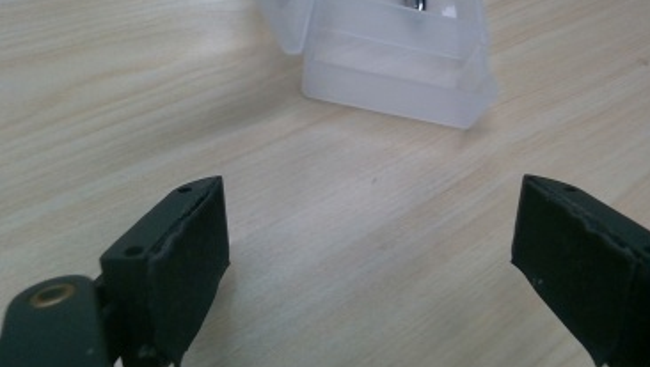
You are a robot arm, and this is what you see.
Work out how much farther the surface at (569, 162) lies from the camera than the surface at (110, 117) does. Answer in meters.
roughly 0.022 meters
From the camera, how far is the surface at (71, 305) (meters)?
roughly 0.059 meters
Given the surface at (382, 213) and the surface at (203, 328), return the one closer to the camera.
the surface at (203, 328)
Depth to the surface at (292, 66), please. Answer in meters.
roughly 0.157 meters
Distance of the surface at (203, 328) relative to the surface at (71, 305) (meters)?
roughly 0.052 meters
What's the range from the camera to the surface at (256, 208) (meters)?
roughly 0.126 meters
